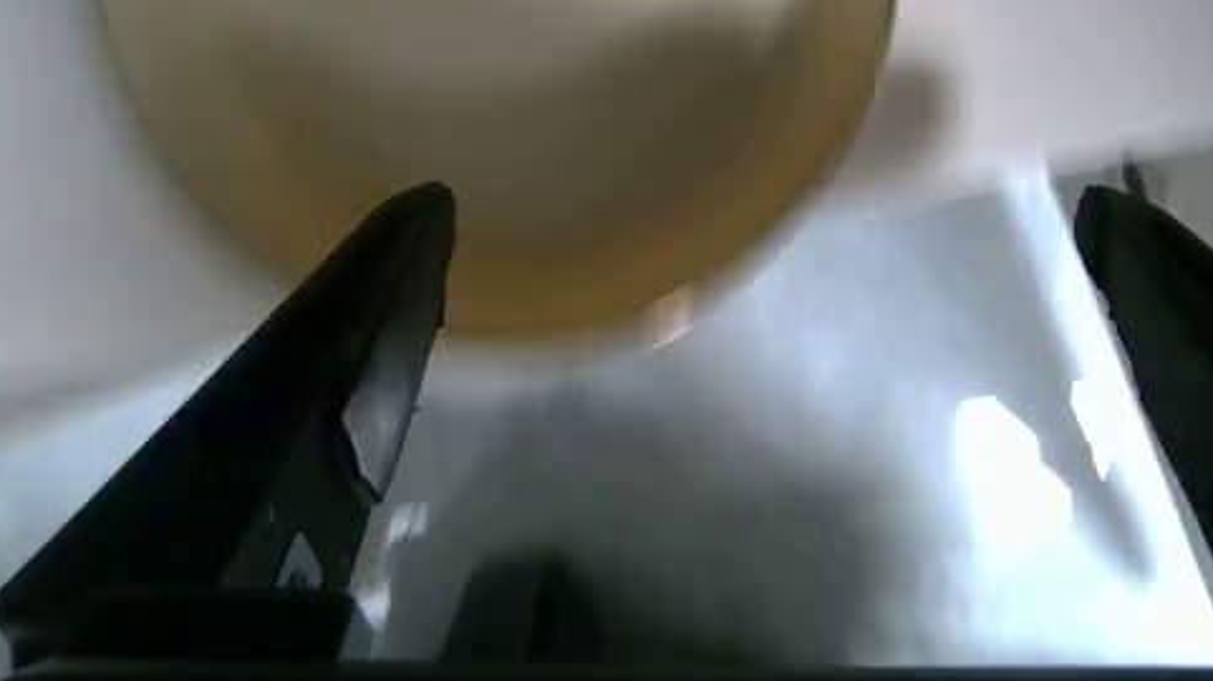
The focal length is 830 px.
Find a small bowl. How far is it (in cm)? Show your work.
Location: (487, 3)
Edges: (114, 58), (883, 58)
Size in the image = 883 - 114 = 769 px
Physical size ≈ 15.8 cm
Distance from the camera = focal length × physical size / size in the image = 830 × 15.8 / 769 = 17.1 cm
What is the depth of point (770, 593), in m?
0.61
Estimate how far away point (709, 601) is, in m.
0.61
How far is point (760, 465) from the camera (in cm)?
59.4
